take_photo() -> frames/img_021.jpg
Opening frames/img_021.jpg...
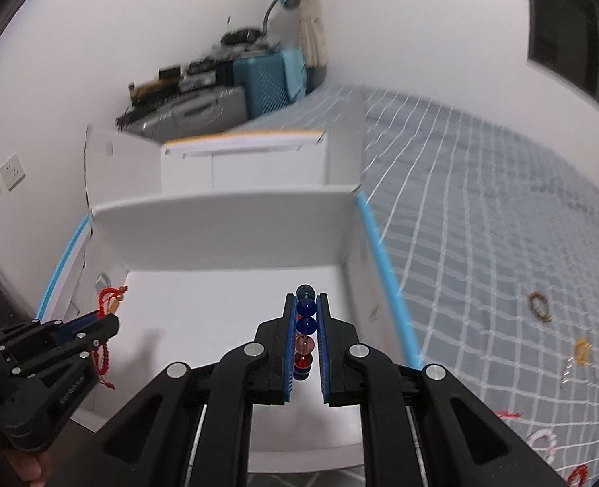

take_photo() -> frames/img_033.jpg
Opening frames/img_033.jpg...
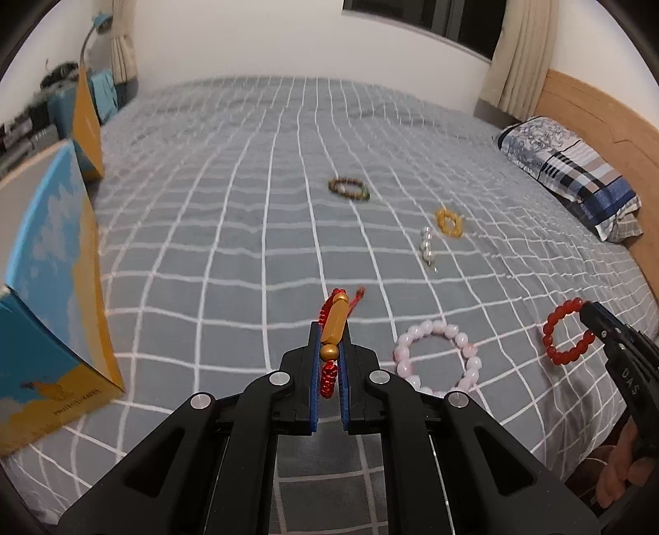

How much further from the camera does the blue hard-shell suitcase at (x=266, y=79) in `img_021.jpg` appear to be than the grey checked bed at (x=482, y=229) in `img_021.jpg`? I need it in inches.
17.3

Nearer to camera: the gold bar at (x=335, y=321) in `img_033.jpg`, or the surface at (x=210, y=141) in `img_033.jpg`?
gold bar at (x=335, y=321) in `img_033.jpg`

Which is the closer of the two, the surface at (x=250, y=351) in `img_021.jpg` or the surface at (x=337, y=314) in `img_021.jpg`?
surface at (x=250, y=351) in `img_021.jpg`

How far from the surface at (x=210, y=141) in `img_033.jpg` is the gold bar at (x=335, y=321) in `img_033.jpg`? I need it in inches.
19.4

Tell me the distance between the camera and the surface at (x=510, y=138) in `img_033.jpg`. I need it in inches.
29.0

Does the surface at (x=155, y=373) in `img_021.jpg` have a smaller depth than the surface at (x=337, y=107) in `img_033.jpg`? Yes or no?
Yes.

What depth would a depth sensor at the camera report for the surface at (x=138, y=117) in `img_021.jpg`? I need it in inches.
23.1

